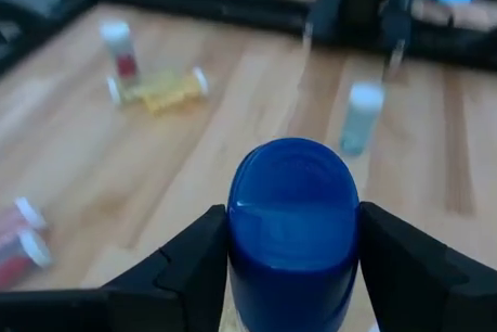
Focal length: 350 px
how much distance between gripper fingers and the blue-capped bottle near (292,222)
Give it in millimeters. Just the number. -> 13
